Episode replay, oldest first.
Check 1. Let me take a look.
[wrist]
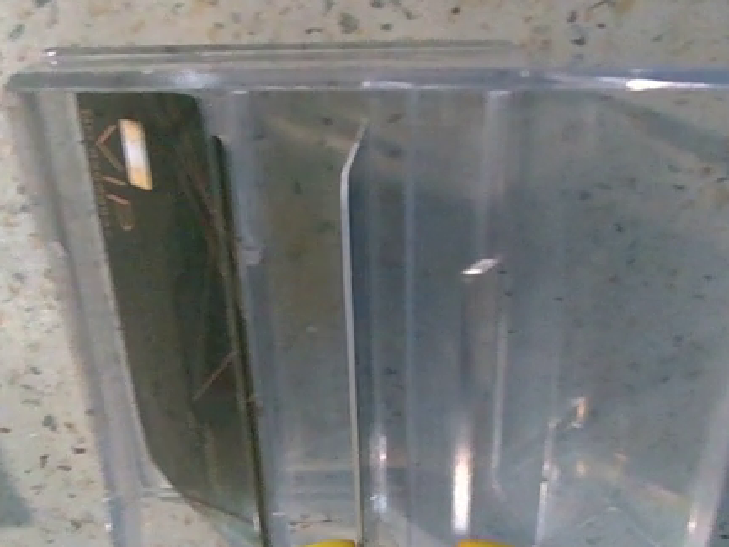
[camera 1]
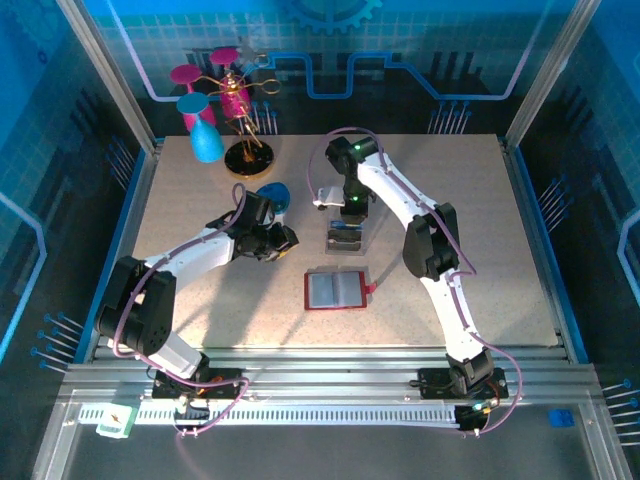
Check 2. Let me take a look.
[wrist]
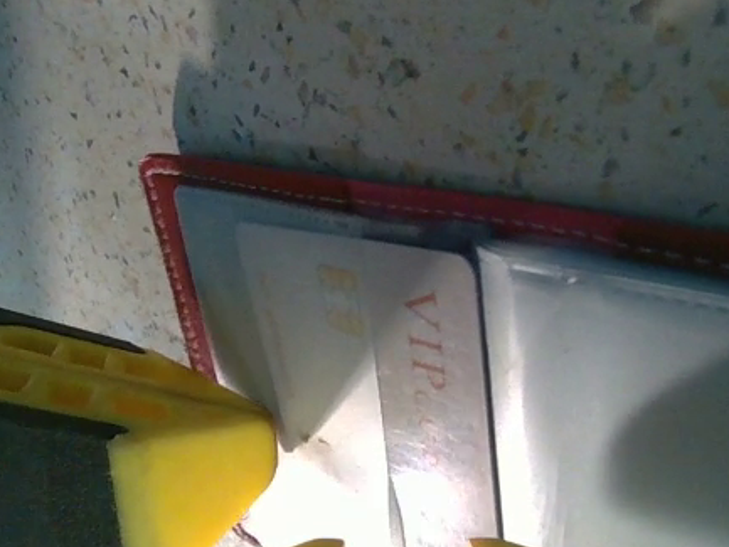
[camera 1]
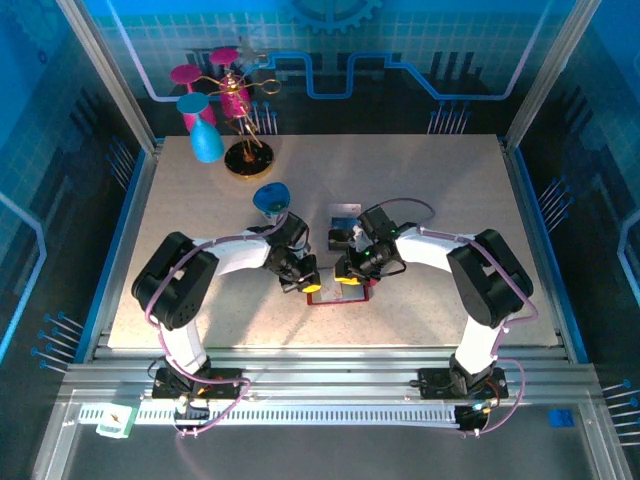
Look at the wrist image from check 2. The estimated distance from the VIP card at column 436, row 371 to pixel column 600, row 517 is 3.2 cm.
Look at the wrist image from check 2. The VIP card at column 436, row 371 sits 10.1 cm from the camera.
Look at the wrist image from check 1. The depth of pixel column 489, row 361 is 15.4 cm.
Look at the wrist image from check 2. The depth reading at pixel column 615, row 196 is 7.7 cm.
